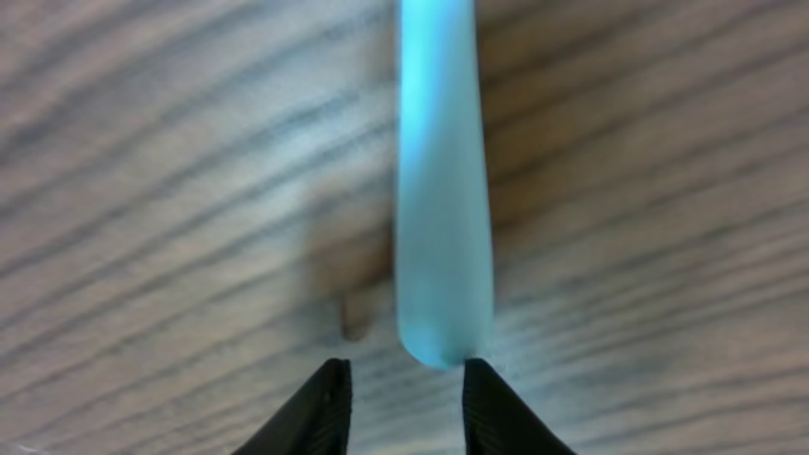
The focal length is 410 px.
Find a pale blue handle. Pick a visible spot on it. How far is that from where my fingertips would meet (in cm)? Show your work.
Where the fingertips would meet: pixel (399, 376), depth ~ 9.5 cm
Pale blue handle: pixel (445, 286), depth ~ 8.8 cm
Forward = object depth - fingertip depth = 8.8 - 9.5 = -0.7 cm
Right of the fingertips ~ 1.0 cm
Down from the fingertips ~ -2.2 cm
Total distance = sqrt(forward**2 + right**2 + down**2) = sqrt((-0.7)**2 + 1.0**2 + (-2.2)**2) = 2.5 cm
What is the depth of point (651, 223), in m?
0.09
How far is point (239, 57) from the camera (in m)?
0.08
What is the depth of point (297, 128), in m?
0.09
